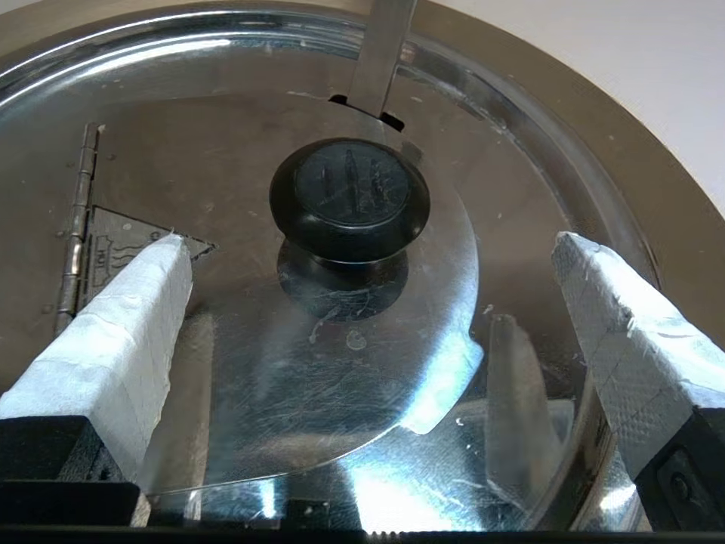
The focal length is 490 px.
distance camera to the black knob (metres):
0.128
the lid distance from viewpoint (metres):
0.127
the black knob width (metres):
0.043
